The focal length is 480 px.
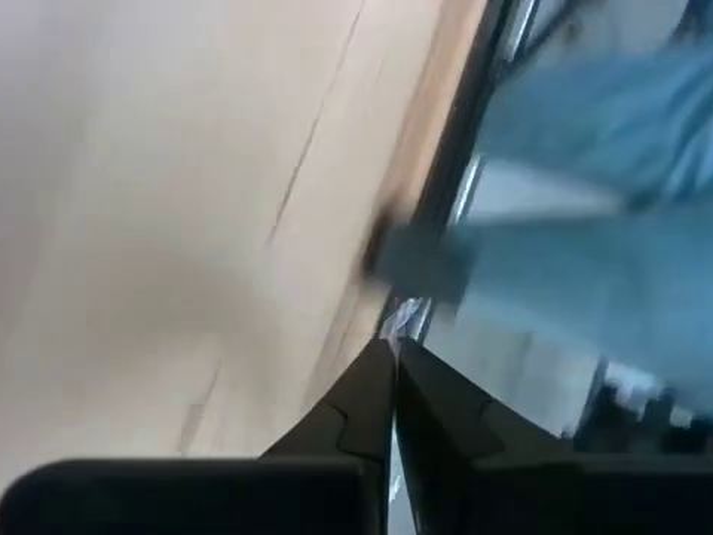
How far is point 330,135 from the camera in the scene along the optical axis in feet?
0.41

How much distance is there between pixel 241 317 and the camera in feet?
0.38

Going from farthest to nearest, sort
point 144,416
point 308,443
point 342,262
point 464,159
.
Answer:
1. point 464,159
2. point 342,262
3. point 144,416
4. point 308,443

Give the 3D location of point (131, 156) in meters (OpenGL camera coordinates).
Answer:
(-0.042, 0.021, -0.090)

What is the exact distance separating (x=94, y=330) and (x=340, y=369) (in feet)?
0.24

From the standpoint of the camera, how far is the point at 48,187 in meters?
0.08

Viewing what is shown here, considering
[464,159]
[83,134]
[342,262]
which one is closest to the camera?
[83,134]

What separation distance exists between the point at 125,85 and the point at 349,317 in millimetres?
84

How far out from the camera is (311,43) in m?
0.11

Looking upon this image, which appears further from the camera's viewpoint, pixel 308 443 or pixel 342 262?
pixel 342 262

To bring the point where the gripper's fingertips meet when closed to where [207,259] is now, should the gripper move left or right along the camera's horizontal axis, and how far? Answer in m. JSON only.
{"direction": "left", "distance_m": 0.042}

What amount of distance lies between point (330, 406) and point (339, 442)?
0.036 ft

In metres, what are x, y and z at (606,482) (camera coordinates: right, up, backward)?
(0.018, -0.016, -0.035)

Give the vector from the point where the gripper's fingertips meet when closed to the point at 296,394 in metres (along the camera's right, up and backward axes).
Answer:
(-0.026, -0.015, -0.025)

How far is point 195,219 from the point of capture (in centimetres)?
10.2

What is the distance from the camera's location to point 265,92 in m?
0.11

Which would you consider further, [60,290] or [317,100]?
[317,100]

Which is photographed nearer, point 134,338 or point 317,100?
point 134,338

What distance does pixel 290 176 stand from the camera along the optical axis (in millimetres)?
119

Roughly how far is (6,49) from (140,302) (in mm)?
48

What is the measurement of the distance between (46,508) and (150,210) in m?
0.07

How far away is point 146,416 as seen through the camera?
4.10 inches

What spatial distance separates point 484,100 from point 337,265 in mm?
80

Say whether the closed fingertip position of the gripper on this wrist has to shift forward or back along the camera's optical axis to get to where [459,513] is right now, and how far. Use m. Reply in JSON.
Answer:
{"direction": "back", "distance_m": 0.048}

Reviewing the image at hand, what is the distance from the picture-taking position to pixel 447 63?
14.9 centimetres

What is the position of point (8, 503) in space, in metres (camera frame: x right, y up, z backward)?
(-0.026, -0.017, -0.035)

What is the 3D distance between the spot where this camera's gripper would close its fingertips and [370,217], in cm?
4.8
